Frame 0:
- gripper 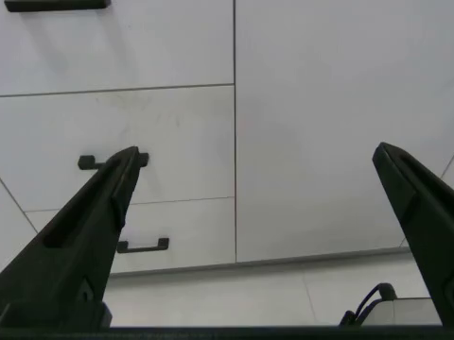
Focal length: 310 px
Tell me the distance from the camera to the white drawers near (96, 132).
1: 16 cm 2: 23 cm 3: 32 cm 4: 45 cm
4: 45 cm
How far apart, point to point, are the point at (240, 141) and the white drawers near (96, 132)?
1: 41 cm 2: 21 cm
2: 21 cm
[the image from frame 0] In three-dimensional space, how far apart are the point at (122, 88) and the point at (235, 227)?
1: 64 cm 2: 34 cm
2: 34 cm
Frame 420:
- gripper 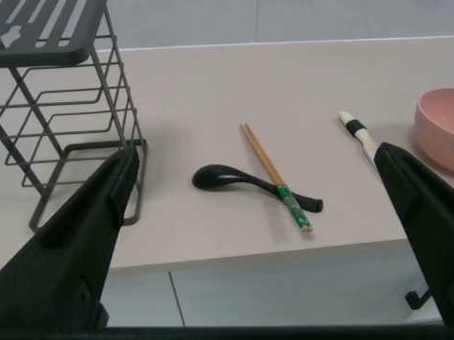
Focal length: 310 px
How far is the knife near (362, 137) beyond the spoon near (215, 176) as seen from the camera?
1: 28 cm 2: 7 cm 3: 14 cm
2: 7 cm
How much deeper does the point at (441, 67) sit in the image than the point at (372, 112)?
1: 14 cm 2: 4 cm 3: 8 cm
1: 14 cm
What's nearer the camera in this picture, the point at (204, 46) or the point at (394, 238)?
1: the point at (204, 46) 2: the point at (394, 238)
2: the point at (394, 238)
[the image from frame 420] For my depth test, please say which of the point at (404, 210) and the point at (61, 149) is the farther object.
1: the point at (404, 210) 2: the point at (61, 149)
2: the point at (61, 149)
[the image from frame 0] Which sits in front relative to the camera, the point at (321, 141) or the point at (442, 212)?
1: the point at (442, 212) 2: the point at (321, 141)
1: the point at (442, 212)
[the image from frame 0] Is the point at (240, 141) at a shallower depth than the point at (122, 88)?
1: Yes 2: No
2: No
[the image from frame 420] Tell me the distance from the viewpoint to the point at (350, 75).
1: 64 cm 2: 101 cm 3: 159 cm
1: 64 cm
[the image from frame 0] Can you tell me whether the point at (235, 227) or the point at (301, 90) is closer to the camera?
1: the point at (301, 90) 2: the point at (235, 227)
1: the point at (301, 90)
